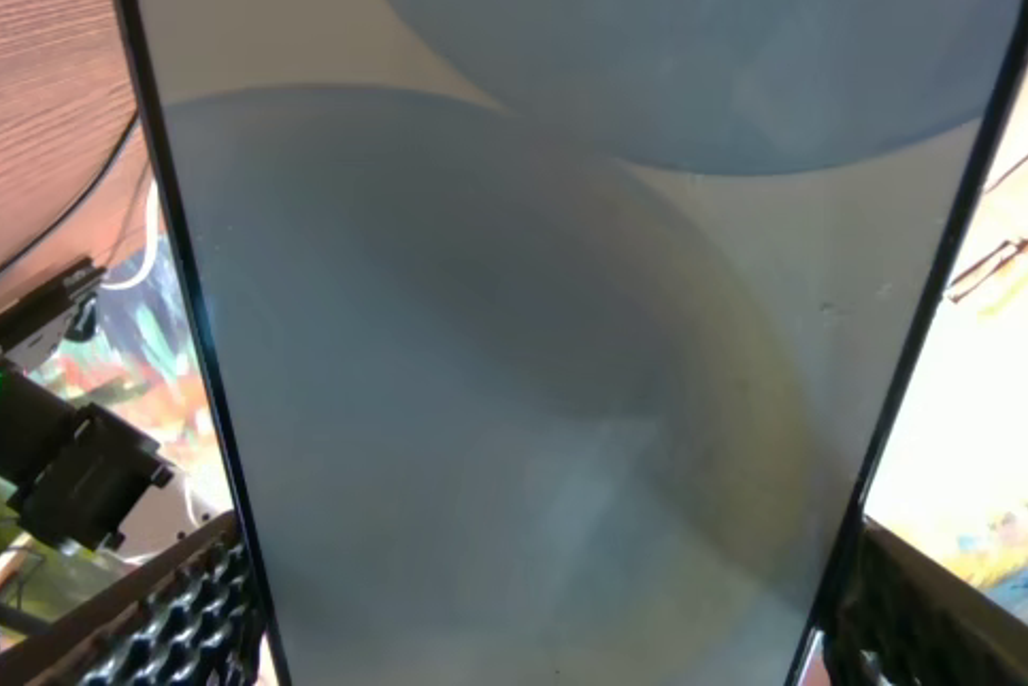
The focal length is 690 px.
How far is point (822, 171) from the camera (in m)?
0.07
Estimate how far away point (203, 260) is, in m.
0.07
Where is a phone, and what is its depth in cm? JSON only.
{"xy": [560, 346], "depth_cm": 7.4}
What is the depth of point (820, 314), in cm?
7.1
